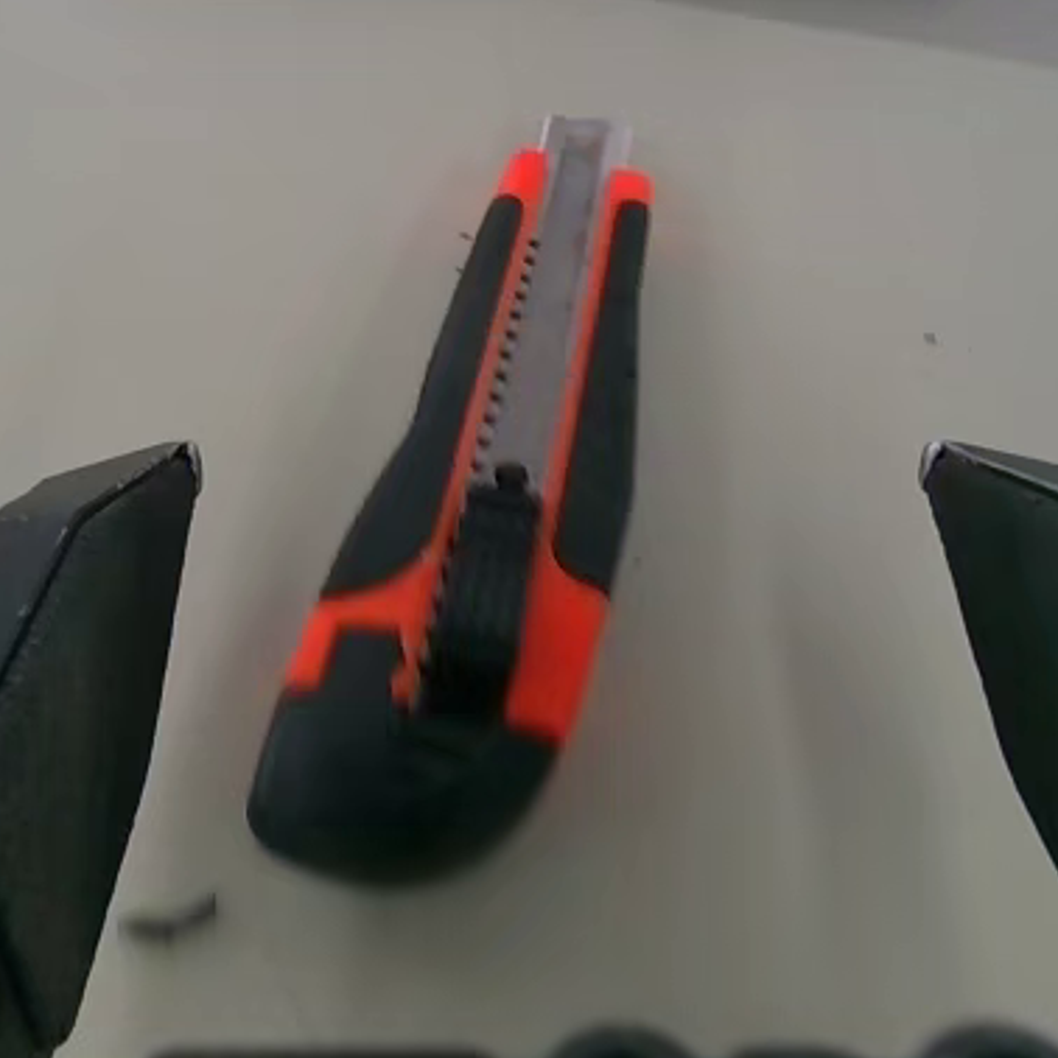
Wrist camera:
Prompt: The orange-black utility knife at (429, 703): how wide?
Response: roughly 4 cm

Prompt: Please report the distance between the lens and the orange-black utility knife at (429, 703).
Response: About 14 cm from the camera.

